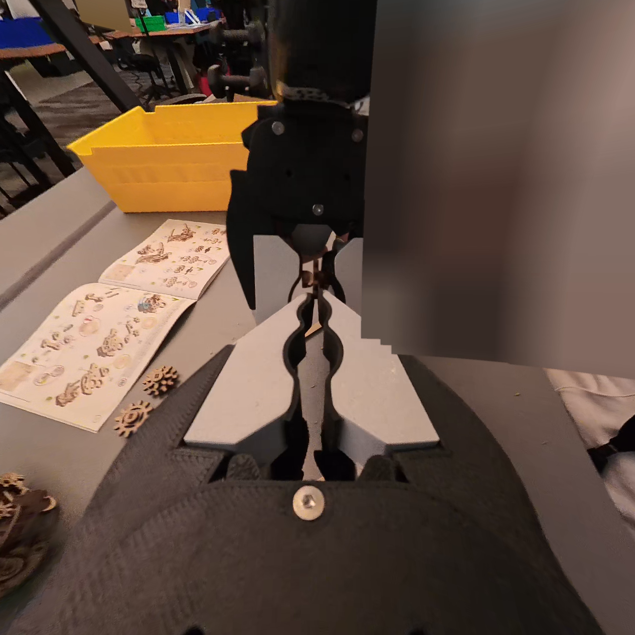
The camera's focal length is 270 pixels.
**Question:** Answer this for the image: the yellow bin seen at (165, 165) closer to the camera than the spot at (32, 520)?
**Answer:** No

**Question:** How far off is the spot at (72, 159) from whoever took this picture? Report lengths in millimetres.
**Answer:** About 2569 millimetres

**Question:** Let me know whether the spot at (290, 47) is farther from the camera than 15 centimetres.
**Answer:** No

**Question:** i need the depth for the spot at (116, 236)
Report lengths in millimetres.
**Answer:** About 405 millimetres

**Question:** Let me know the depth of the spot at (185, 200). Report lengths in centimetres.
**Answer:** About 42.4 centimetres

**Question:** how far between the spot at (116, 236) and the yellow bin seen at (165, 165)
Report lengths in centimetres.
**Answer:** About 13.2 centimetres

